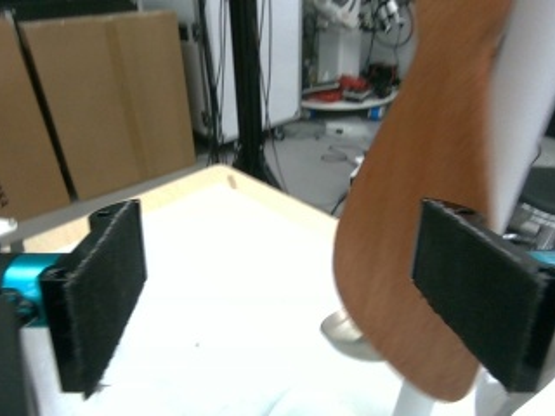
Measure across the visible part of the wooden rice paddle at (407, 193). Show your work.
Real span: about 5.1 cm
Opposite edges: (351, 189), (488, 201)
Apparent span = sqrt((488 - 351)^2 + (201 - 189)^2) = 138 px
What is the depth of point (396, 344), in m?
0.171
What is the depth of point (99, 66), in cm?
187.9
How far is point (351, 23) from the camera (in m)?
2.699
